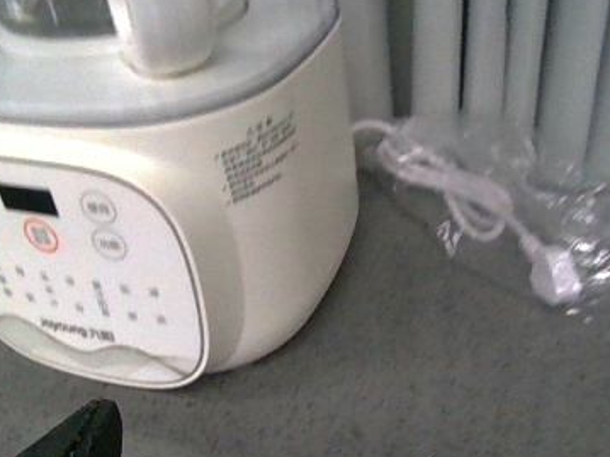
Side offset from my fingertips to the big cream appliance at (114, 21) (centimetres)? Close to 9.9 cm left.
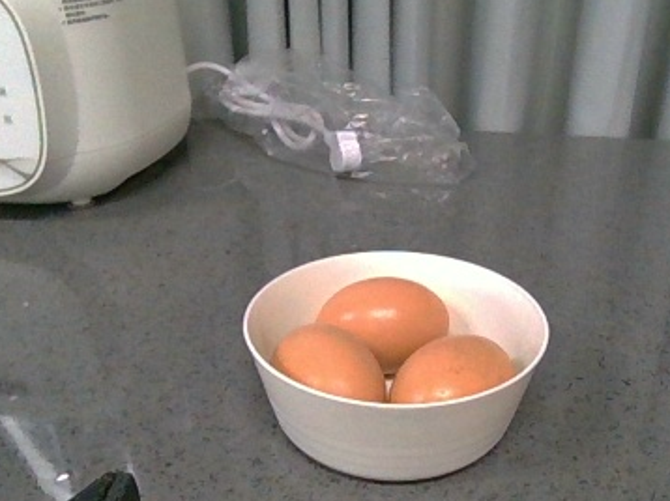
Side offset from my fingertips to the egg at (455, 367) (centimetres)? Close to 2.3 cm right.
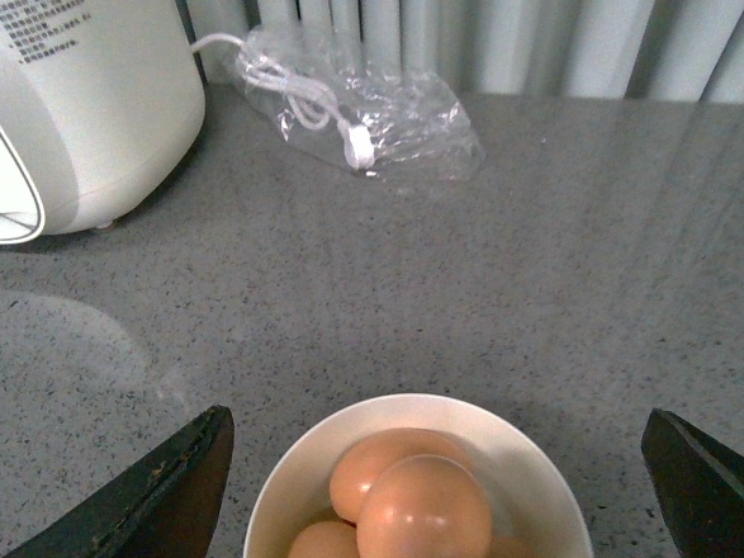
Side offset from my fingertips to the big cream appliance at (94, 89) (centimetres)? Close to 17.6 cm left.
